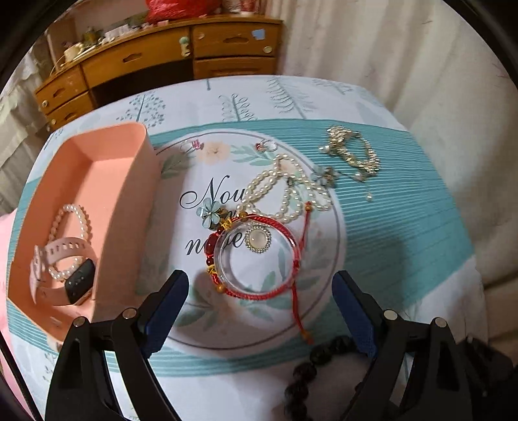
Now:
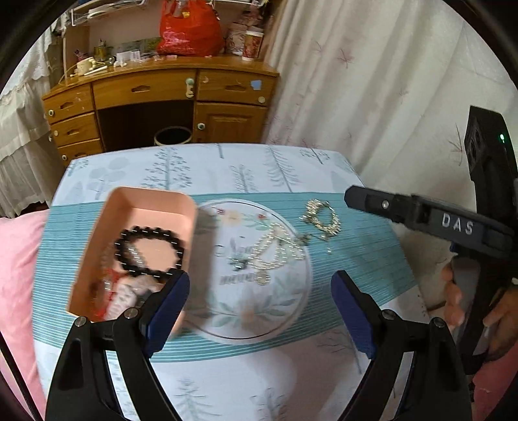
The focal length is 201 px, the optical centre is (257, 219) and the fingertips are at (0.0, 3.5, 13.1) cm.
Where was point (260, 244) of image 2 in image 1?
[257, 185]
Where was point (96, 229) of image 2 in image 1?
[38, 190]
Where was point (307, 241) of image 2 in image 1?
[333, 181]
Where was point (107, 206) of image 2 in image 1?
[55, 162]
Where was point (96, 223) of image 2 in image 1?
[39, 185]
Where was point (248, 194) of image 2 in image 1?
[241, 122]
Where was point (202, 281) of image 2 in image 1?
[159, 251]
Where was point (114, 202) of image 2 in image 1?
[64, 157]
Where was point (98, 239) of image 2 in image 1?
[41, 204]
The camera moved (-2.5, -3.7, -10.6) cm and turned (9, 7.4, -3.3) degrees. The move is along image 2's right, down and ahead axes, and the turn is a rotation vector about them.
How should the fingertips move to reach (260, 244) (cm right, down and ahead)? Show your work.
In image 1: (257, 185)
Lens distortion: small
With the camera's turn undone = (257, 185) rotated by (-9, -7.4, 3.3) degrees = (232, 216)
Shift in x = 232 − 260 = -28 px
Pixels from centre = 232 − 257 = -25 px
Depth = (focal length × move right − pixels from centre × move ahead) ÷ shift = (201 × (-2.5) − (-25) × (-10.6)) ÷ (-28) = (-502.5 − 265) ÷ (-28) = -767.5 ÷ (-28) = 27.4 cm
Right of the camera = (x − centre x) × depth ÷ focal length = (260 − 257) × 27.4 ÷ 201 = 0.4 cm
Down from the camera = (y − centre y) × depth ÷ focal length = (244 − 219) × 27.4 ÷ 201 = 3.4 cm
From the fingertips = (right, down, depth) − fingertips = (0.4, 3.4, 27.4) − (0.0, 3.5, 13.1) = (0.4, -0.1, 14.3) cm
Would the fingertips close on that exact spot? no
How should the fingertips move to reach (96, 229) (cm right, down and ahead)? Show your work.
In image 1: (38, 190)
Lens distortion: too large to triangulate
Estimated depth ≈ 18.4 cm
Right of the camera ≈ -19.5 cm
Down from the camera ≈ 1.2 cm
From the fingertips = (right, down, depth) − fingertips = (-19.5, 1.2, 18.4) − (0.0, 3.5, 13.1) = (-19.5, -2.3, 5.3) cm
Would the fingertips close on that exact spot? no
